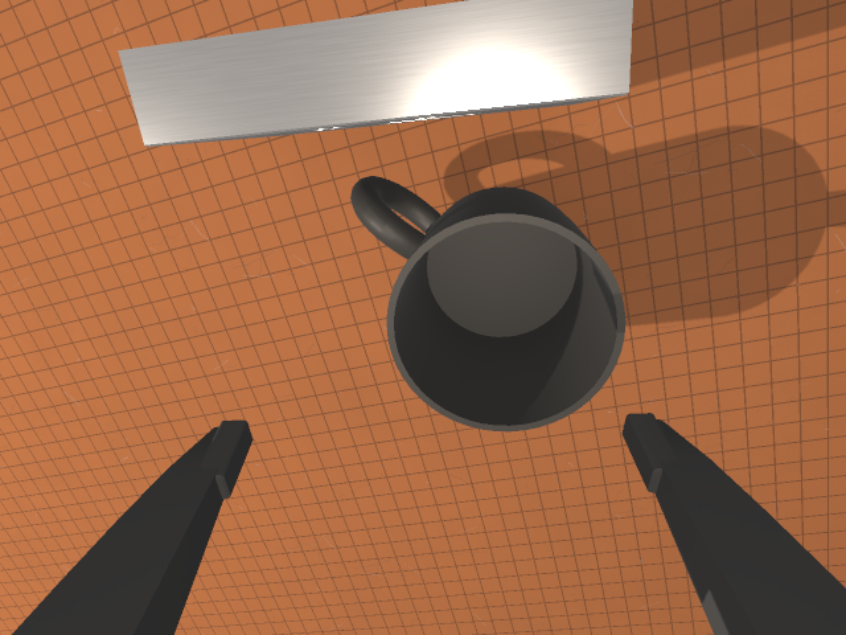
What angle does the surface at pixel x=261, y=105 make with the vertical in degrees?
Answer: approx. 90°
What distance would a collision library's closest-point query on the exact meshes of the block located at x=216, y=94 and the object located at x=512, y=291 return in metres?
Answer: approx. 0.017 metres
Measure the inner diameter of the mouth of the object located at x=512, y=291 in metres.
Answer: approx. 0.068 metres
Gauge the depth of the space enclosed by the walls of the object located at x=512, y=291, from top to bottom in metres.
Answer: approx. 0.070 metres
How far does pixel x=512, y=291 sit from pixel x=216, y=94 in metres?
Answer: approx. 0.141 metres
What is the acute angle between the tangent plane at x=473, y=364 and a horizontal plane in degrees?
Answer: approx. 89°
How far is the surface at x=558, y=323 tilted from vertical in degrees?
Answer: approx. 3°
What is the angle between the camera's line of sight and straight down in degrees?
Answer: approx. 23°
